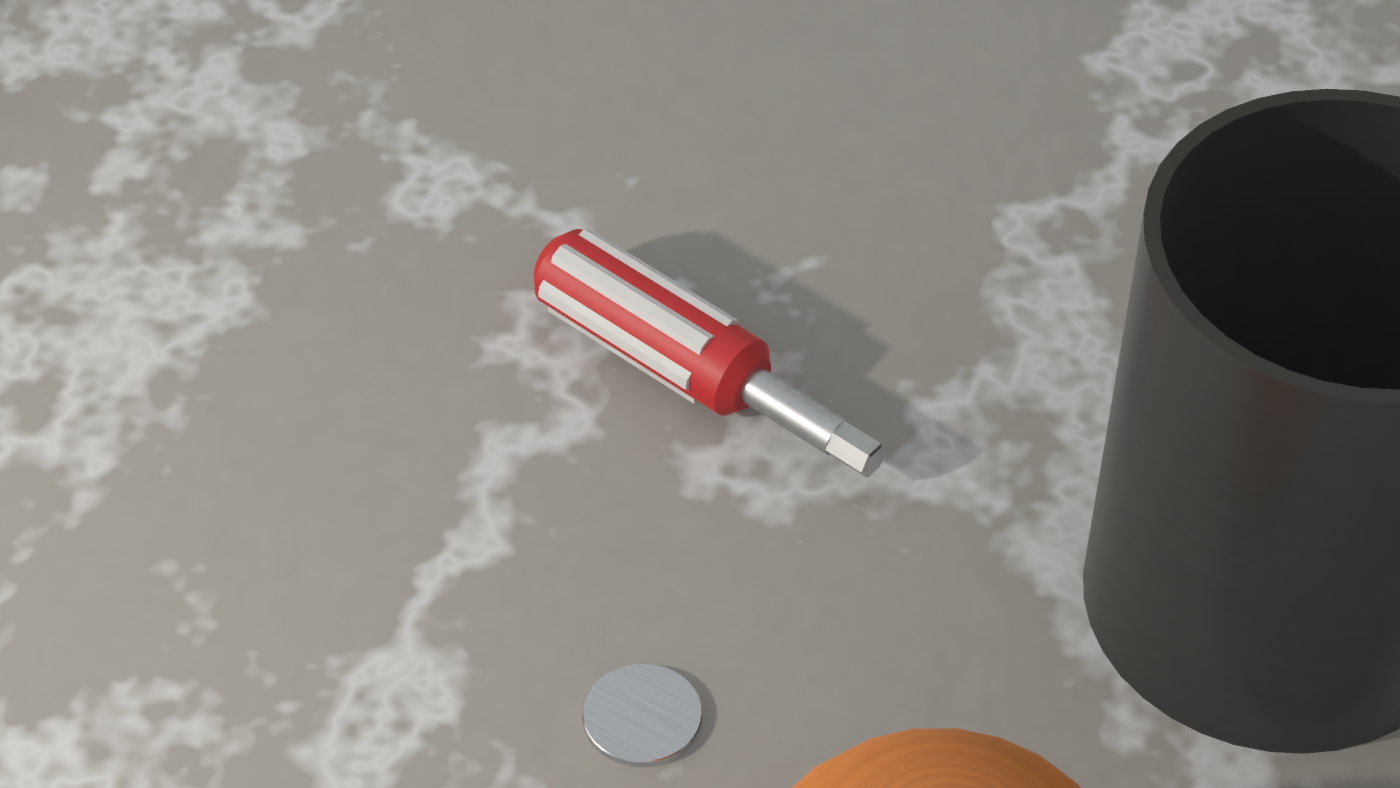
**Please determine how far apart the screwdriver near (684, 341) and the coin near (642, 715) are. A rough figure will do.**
0.09 metres

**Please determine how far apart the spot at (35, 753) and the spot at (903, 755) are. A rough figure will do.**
0.18 metres

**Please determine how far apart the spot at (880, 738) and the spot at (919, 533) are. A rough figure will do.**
0.11 metres

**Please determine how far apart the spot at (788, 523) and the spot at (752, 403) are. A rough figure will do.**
0.03 metres

